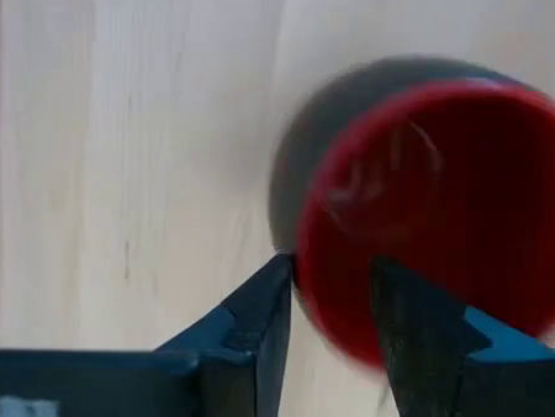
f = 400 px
Question: how far left-right is the red-lined mug relative to the hand
Reply in plain English.
Answer: 5.7 cm to the right, more or less.

Question: From the hand camera, give the red-lined mug's vertical offset from the gripper centerline. Reply in plain English.
Answer: Just 0.3 cm up.

Question: How far does the TCP still need to travel forward to reach the level of the red-lined mug? Reply in plain English.
Answer: Estimated 8.1 cm.

